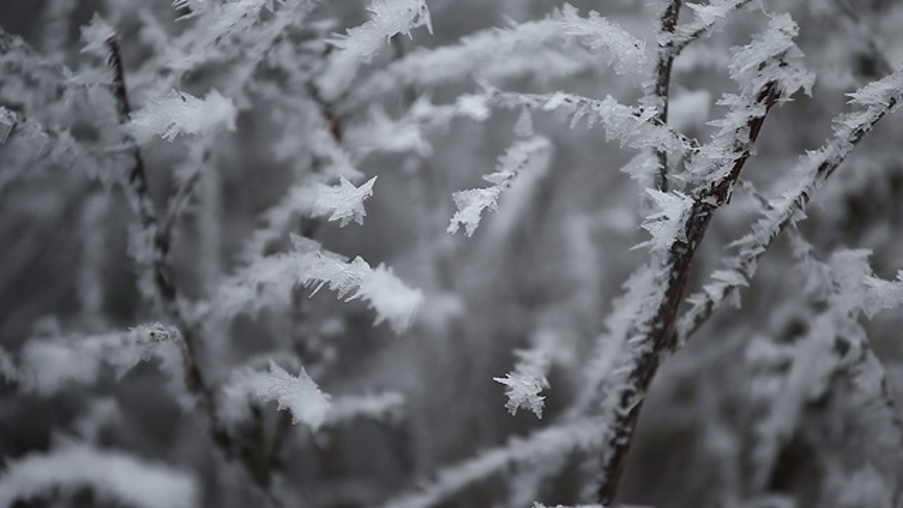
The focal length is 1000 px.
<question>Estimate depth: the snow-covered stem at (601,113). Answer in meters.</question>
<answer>About 0.24 m.</answer>
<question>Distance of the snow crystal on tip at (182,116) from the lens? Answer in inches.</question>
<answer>About 10 in.</answer>
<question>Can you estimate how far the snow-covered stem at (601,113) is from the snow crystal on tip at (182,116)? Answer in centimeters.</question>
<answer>About 10 cm.</answer>
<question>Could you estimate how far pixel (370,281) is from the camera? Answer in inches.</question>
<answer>About 10 in.</answer>
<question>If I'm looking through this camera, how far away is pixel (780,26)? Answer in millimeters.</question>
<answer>About 229 mm.</answer>
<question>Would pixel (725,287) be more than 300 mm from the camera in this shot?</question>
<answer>No.</answer>
